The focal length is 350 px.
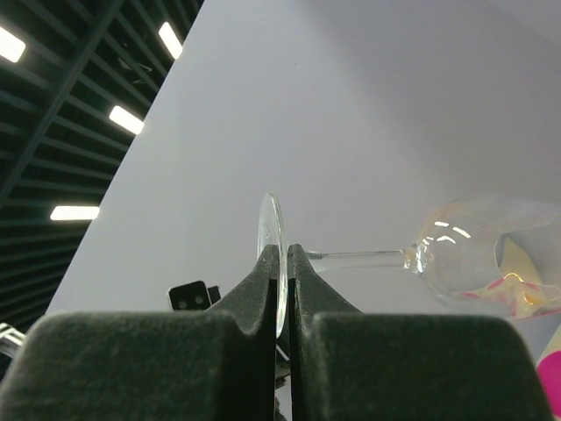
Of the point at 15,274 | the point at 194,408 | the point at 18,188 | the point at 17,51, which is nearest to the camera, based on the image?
the point at 194,408

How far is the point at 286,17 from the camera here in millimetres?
680

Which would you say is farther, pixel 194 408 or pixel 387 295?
pixel 387 295

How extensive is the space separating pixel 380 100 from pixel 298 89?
166mm

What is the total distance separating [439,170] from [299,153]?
0.934ft

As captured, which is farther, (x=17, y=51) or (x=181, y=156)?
(x=17, y=51)

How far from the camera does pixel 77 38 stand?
6.247 ft

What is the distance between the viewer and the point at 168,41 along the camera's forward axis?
8.888 feet

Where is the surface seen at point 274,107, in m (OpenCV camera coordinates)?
(-0.023, -0.218, 0.696)

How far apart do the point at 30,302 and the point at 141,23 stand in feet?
7.973

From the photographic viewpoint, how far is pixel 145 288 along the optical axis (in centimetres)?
74.0

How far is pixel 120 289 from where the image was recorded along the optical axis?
74.3cm

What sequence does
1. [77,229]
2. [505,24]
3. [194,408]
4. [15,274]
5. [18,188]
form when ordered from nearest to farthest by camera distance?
[194,408]
[505,24]
[18,188]
[15,274]
[77,229]

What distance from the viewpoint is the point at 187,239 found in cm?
72.6

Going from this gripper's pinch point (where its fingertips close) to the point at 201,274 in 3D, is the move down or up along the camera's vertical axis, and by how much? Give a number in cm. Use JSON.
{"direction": "down", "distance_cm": 10.9}

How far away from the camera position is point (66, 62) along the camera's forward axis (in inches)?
75.80

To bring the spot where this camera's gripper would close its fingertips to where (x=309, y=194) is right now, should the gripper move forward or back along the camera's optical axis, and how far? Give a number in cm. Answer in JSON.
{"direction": "forward", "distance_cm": 55.7}

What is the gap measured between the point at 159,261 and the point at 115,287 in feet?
0.385

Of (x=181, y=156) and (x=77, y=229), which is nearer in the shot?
(x=181, y=156)

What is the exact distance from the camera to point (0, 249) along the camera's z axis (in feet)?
7.549

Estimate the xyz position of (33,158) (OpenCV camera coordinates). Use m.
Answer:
(-1.563, -0.352, 2.104)

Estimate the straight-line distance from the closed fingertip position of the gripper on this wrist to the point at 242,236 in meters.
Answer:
0.578

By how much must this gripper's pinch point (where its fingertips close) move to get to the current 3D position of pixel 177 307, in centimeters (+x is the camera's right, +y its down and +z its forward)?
(-11.5, 8.2, 21.5)

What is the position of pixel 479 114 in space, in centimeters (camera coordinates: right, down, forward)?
(38.6, -20.1, 68.1)

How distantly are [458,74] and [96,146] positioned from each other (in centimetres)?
267.0

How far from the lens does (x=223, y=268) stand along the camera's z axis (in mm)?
727

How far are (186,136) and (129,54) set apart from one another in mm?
2147
